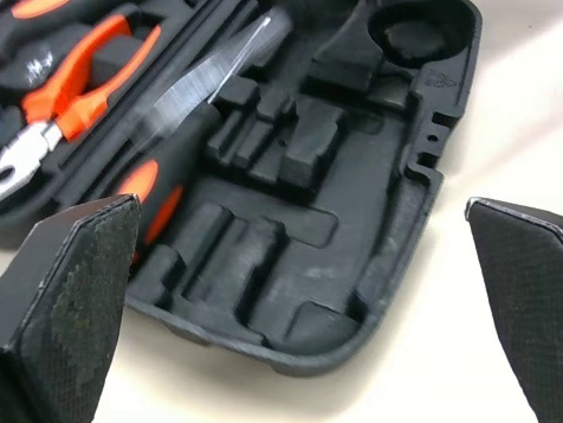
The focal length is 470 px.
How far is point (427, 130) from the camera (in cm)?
22.3
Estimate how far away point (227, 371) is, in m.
0.189
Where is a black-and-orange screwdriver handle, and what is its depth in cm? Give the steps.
Location: (160, 177)
Edges: (141, 160), (185, 186)
Size in the image = sqrt((185 - 141)^2 + (186 - 160)^2) = 51 px
Actual size: about 2.3 cm
Distance from the camera = focal length * actual size / size in the image = 470 * 2.3 / 51 = 21.2 cm
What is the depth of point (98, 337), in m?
0.076
